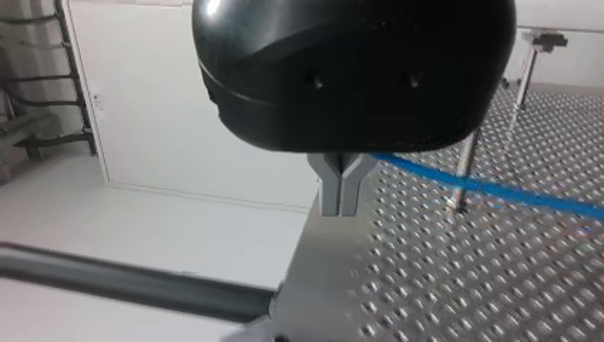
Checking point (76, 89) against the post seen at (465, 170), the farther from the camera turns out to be point (76, 89).
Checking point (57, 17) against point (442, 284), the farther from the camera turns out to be point (57, 17).
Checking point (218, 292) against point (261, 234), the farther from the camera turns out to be point (261, 234).
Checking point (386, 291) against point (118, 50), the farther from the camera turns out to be point (118, 50).
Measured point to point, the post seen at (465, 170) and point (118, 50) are 135.6 centimeters apart.
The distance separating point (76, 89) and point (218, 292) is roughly 174.8 centimeters.
